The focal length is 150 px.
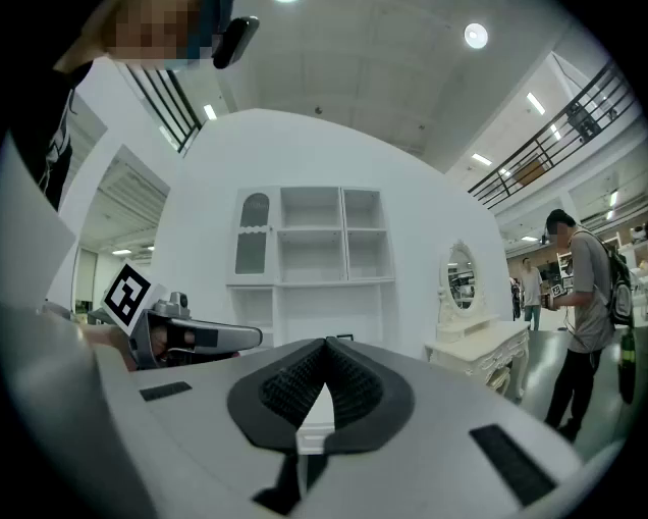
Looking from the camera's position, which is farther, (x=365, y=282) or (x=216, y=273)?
(x=216, y=273)

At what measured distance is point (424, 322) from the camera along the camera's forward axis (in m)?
1.098

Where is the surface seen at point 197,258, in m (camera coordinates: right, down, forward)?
(-1.017, -0.010, 1.048)

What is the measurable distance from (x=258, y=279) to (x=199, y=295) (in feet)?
2.044

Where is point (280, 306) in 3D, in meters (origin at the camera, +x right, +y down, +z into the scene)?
(-0.276, 0.298, 0.946)

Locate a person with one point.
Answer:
(582, 304)

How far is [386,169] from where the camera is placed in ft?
4.728

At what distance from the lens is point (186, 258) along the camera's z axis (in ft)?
3.410

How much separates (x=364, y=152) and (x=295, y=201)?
3.340 ft

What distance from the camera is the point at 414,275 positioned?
1.187m

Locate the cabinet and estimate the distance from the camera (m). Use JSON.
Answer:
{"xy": [313, 254], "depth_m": 1.175}

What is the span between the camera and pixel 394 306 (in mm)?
897

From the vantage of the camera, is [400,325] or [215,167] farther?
[215,167]

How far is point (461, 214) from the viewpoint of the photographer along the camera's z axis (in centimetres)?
140.8

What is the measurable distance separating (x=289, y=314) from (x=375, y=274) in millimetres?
707

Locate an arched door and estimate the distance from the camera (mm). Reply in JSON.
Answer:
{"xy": [254, 235], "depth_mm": 915}

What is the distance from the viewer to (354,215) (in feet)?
4.136

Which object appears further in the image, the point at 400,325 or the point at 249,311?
the point at 249,311

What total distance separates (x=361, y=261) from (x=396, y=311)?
1.528 ft

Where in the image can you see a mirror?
[462,280]

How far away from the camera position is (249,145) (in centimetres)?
135.1
